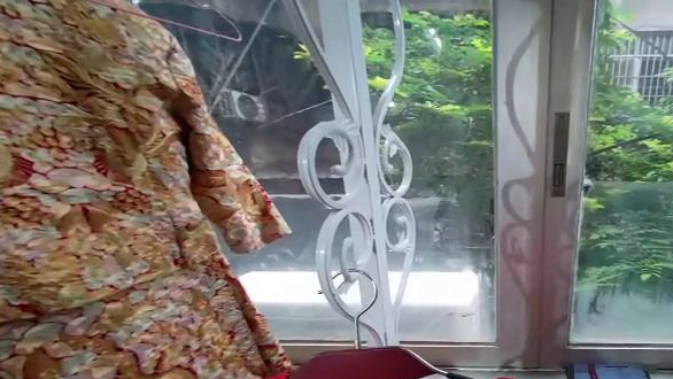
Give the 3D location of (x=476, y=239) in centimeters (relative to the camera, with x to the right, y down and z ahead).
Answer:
(25.2, 12.0, 67.5)

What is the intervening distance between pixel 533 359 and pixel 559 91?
2.268ft

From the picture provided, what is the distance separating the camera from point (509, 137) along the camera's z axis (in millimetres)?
599

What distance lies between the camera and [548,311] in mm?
614

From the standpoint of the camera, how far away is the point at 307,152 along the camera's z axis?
0.296 m

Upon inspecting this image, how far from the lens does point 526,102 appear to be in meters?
0.575

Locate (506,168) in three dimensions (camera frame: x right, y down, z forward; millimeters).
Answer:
(278, -58, 607)

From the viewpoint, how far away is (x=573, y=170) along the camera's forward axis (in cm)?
56.1

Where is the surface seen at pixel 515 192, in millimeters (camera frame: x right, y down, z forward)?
(297, -5, 606)

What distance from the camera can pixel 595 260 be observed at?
203.9 centimetres

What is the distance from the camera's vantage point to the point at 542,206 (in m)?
0.589

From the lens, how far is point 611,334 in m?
0.570

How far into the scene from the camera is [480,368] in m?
0.695
